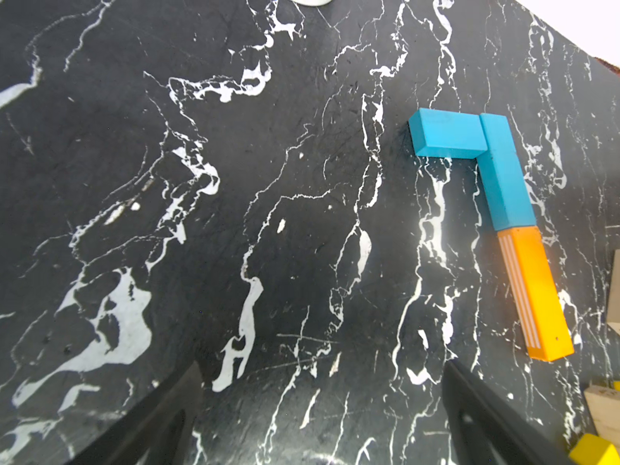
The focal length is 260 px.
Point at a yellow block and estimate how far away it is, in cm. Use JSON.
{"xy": [530, 278], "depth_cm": 18.8}
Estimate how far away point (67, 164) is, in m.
0.128
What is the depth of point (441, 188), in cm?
20.0
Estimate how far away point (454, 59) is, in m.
0.244
